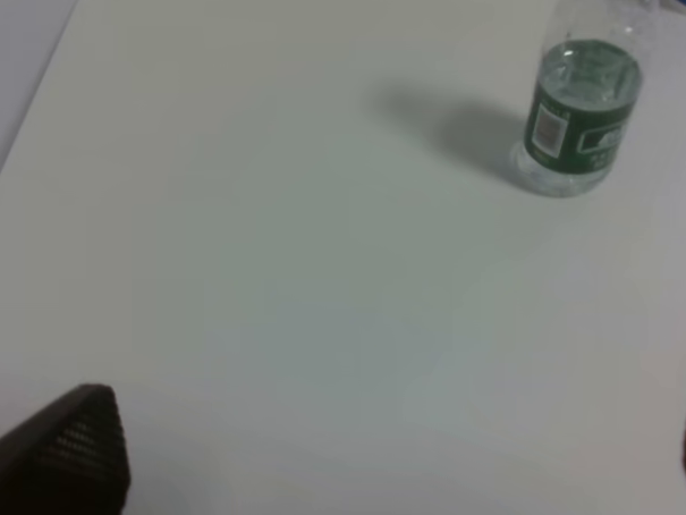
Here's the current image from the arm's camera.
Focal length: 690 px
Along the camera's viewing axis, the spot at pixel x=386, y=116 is 49.7 centimeters out.
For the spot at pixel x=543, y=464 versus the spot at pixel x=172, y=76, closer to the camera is the spot at pixel x=543, y=464.
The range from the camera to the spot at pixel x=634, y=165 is 45.3 centimeters.
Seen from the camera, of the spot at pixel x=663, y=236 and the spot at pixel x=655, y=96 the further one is the spot at pixel x=655, y=96.
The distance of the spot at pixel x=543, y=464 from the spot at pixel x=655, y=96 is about 30.0 centimeters.
